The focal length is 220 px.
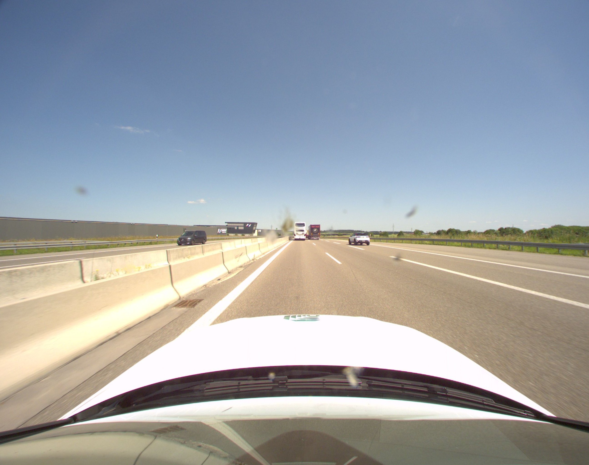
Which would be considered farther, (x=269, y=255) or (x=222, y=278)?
(x=269, y=255)

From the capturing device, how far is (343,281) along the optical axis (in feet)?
22.7

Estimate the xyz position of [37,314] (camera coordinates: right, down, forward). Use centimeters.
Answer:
(-300, 94, 253)

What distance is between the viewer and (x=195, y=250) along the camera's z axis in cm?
1166

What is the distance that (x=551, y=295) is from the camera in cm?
509

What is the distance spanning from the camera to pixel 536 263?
33.1 feet

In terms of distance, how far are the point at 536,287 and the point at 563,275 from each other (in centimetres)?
299

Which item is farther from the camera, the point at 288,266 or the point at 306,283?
the point at 288,266

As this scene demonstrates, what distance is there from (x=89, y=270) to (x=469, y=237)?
107 feet

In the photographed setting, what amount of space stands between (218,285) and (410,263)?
8.74 metres

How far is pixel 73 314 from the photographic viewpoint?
9.50ft

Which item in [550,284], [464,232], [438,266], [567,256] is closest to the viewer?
[550,284]

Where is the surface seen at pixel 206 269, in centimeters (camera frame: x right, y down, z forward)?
(-293, 121, 702)

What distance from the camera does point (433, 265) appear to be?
31.9 feet

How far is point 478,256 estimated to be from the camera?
1331cm

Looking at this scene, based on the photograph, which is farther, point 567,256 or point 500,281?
point 567,256

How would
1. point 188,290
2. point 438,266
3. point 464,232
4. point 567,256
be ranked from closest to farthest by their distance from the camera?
1. point 188,290
2. point 438,266
3. point 567,256
4. point 464,232

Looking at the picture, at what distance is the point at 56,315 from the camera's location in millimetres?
2726

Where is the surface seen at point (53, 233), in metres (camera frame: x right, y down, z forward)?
(-64.77, 0.67, 58.34)

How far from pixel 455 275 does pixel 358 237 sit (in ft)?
60.3

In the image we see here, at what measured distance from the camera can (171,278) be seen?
5.16 meters

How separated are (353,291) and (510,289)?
13.3 feet

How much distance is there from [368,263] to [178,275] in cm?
854
